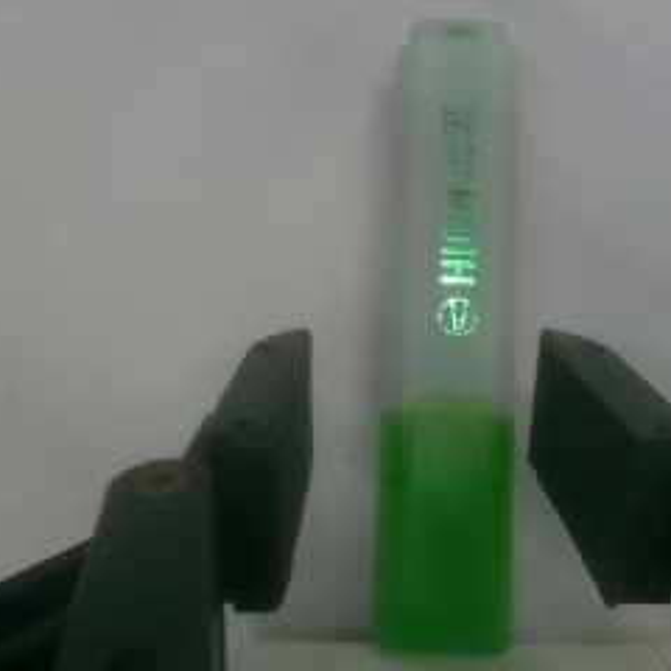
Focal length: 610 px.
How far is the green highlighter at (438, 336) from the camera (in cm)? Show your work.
Physical size ≈ 2.2 cm
Edges: (391, 335), (509, 338)
Size in the image = sqrt((509 - 391)^2 + (338 - 335)^2) = 118 px
Distance = focal length * physical size / size in the image = 610 * 2.2 / 118 = 11.4 cm
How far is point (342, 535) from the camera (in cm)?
11.8
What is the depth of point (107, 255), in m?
0.13
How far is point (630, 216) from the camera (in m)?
0.13
